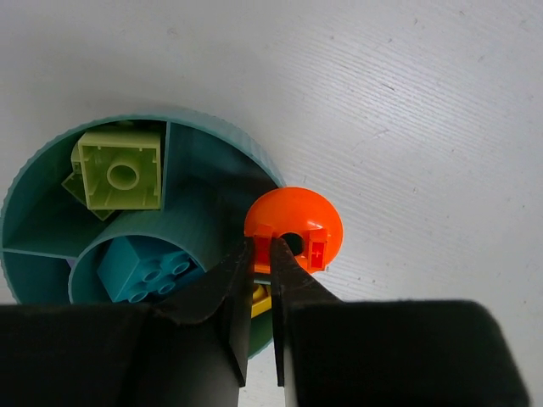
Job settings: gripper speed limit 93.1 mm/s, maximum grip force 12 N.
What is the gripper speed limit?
The gripper speed limit is 93.1 mm/s.

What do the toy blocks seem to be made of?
Hard plastic

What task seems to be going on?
Sorting toy pieces

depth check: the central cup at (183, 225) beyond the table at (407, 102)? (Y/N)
N

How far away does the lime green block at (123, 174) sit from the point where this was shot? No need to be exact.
~149 mm

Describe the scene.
A dark gripper is at an orange rounded piece near the rim of a round teal container with several compartments. Green, blue and yellow toy pieces sit inside the container. It all rests on a pale, lightly scratched surface.

